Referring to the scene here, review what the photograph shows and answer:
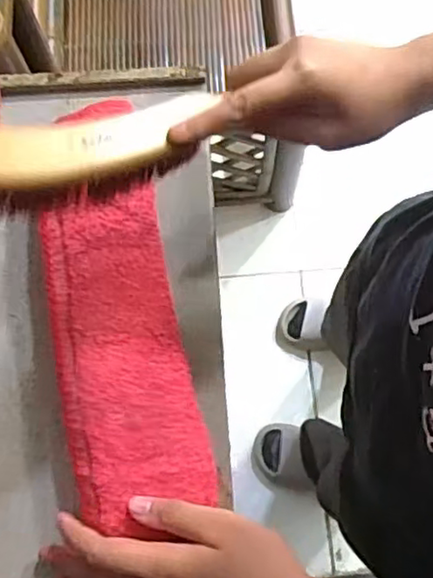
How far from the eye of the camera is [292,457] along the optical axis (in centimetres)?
125.2

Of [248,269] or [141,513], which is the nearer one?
[141,513]

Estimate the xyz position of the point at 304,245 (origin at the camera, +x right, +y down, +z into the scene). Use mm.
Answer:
(182, -90, 1322)

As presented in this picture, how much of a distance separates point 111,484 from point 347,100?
26.4 centimetres

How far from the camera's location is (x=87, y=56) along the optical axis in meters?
1.10

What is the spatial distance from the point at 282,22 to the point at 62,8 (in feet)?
1.33

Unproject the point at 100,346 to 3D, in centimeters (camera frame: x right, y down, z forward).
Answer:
(-7.3, 3.6, 40.7)

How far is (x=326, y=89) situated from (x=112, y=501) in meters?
0.27

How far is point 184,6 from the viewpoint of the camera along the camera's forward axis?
3.873 feet

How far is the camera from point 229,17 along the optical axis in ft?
3.85

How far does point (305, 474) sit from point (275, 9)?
0.88 meters

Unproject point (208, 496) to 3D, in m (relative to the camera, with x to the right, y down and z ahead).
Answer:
(-0.005, 0.124, 0.394)

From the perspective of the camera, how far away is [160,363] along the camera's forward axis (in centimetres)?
41.3

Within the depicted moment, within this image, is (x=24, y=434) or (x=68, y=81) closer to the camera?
(x=24, y=434)

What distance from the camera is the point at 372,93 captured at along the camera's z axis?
362 millimetres

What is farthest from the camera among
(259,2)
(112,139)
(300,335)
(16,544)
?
(300,335)

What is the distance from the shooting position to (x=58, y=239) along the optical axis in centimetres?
42.3

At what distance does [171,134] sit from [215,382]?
6.91 inches

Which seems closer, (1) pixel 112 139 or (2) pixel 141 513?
(1) pixel 112 139

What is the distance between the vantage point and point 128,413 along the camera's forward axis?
0.40 meters

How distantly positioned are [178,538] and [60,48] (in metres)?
0.94

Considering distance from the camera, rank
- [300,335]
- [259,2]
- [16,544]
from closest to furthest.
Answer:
[16,544] → [259,2] → [300,335]

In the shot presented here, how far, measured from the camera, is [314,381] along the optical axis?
1.30 meters
